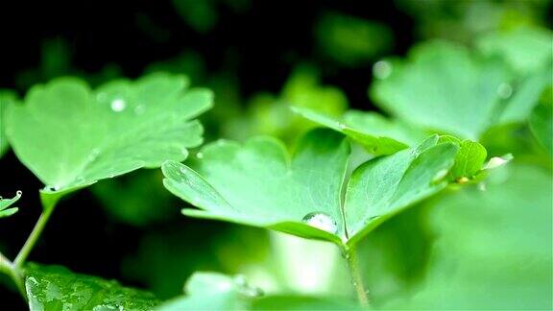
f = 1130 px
Looking at this photo, what's the depth of the plant stem near (33, 238)? (in metres) Leave out the unit. 0.162
How long is the sunlit leaf near (306, 183) in actual size? (in metres) Leave out the unit. 0.039
